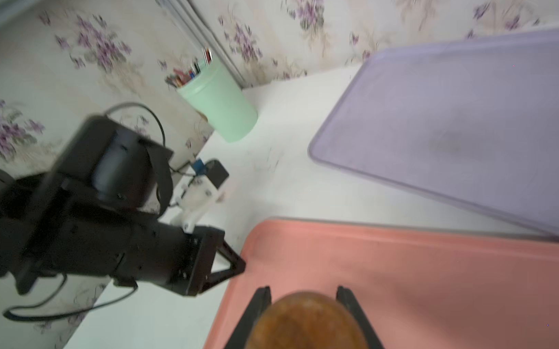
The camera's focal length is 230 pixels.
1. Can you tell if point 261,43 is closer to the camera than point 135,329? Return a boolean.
false
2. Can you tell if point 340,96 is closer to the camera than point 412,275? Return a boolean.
false
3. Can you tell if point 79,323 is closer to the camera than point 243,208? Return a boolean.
false
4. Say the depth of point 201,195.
0.289 meters
